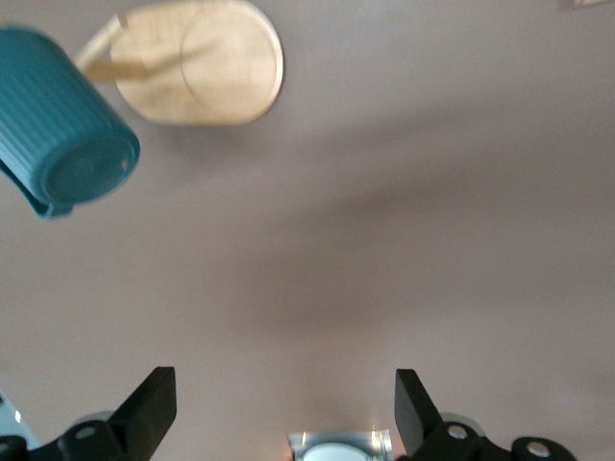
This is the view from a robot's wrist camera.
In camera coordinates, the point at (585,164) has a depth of 44.1 cm.
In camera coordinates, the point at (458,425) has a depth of 10.6 cm.
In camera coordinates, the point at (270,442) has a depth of 72.3 cm.
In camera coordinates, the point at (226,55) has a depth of 43.5 cm.
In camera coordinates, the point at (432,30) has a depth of 40.4 cm.
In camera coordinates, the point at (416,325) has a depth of 56.7 cm.
